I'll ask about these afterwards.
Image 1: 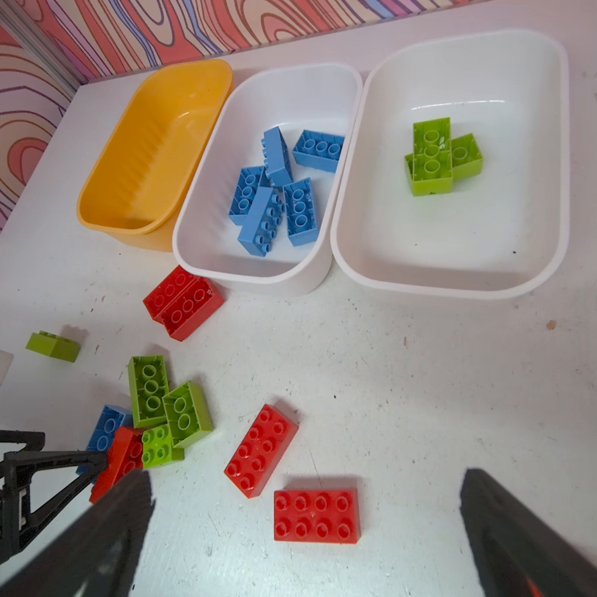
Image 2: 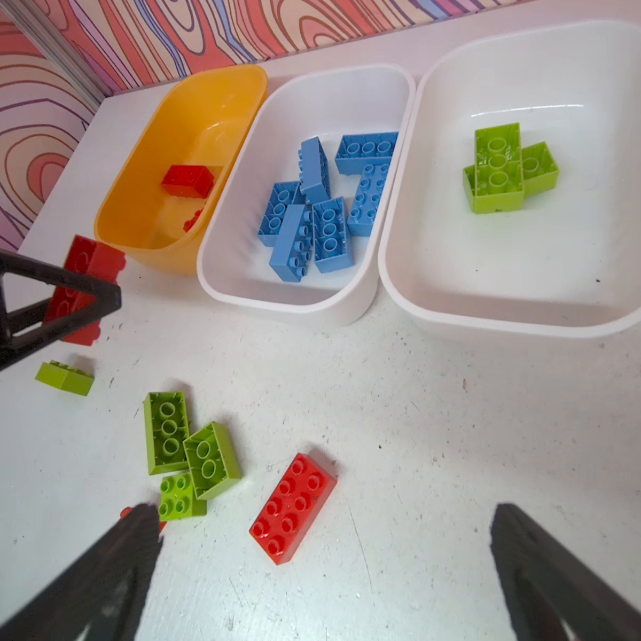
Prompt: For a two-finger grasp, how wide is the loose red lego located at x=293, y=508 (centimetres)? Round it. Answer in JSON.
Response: {"estimate_cm": 4}

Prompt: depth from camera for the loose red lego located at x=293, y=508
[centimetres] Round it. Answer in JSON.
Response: {"estimate_cm": 26}

